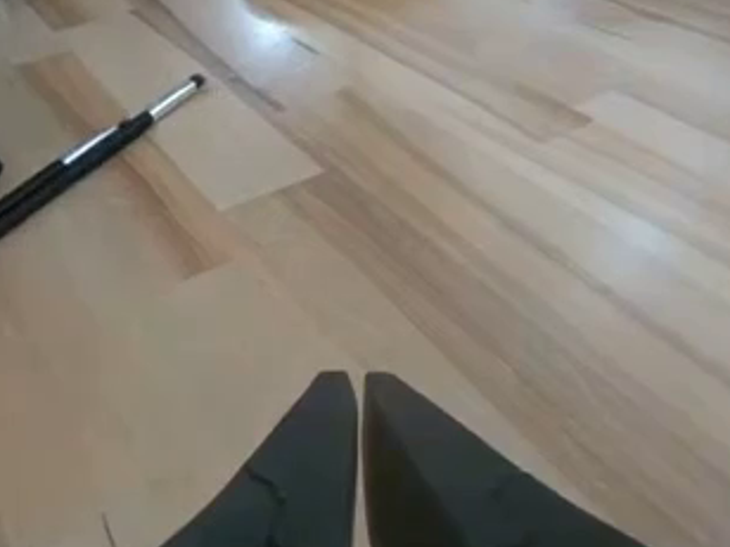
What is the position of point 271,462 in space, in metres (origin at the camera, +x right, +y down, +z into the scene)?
(-0.009, 0.019, 0.075)

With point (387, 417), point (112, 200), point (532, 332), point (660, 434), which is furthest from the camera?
point (112, 200)

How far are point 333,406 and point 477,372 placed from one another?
0.356ft

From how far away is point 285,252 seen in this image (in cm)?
23.5

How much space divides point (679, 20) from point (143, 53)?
0.243m

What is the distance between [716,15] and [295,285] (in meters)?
0.250

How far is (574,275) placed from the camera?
0.222 meters

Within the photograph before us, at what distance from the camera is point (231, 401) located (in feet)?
0.621

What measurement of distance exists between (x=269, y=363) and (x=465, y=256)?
0.069 m

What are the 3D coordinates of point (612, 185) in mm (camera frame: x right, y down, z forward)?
(79, -28, 256)

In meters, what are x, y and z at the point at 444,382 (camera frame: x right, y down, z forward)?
(0.019, 0.027, 0.193)

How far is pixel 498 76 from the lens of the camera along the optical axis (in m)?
0.320

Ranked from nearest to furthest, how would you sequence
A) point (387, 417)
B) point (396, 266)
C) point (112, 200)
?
point (387, 417) → point (396, 266) → point (112, 200)

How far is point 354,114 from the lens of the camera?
0.986ft

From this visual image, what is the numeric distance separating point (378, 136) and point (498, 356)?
11.7 centimetres

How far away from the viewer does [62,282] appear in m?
0.227

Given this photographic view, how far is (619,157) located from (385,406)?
20.4 centimetres

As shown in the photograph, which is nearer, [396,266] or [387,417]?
[387,417]

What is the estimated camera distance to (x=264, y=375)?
0.196 metres

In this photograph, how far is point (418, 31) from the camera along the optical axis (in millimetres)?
358

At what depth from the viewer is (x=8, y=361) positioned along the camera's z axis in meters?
0.201

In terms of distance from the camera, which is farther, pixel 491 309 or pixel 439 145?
pixel 439 145
